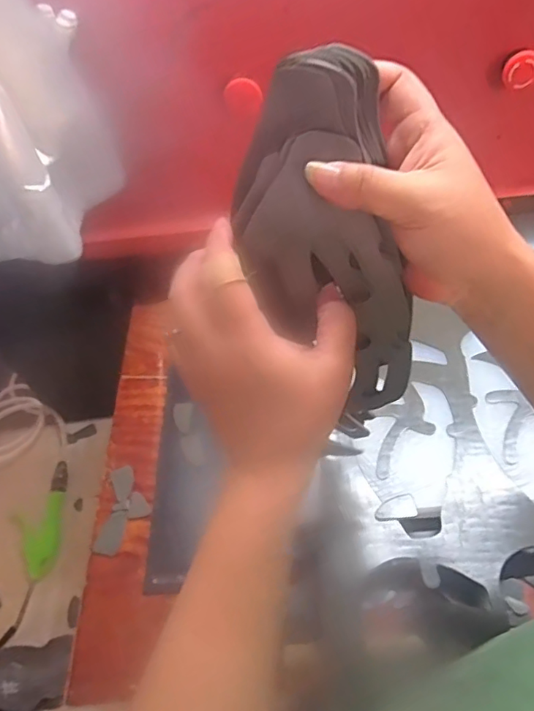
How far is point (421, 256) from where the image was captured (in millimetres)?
268

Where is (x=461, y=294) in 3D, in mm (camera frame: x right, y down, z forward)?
(106, -33, 283)

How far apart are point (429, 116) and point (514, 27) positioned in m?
0.394

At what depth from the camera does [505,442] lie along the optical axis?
0.539 metres

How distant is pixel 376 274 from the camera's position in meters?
0.296

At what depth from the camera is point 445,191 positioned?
0.255 metres

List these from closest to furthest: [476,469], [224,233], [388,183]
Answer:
[388,183]
[224,233]
[476,469]

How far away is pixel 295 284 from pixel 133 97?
1.548ft

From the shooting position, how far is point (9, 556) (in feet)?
2.834

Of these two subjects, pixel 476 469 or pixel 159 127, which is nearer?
pixel 476 469

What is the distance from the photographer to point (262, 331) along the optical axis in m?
0.281

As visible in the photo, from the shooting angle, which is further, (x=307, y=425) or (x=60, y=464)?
(x=60, y=464)

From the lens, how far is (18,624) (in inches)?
31.13

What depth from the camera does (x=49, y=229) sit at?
485mm

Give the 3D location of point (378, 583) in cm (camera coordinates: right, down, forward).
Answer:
(10.9, 21.8, 50.2)

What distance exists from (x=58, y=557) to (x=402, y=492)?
0.583 meters

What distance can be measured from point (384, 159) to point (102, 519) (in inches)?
18.98

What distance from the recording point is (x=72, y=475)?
0.922 meters

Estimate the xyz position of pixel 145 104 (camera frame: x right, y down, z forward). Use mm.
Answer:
(-141, -299, 664)

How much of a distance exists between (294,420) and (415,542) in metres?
0.281

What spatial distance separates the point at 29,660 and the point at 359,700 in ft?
1.627

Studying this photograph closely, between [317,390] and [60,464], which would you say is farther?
[60,464]

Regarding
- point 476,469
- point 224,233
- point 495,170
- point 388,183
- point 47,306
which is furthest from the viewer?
point 47,306
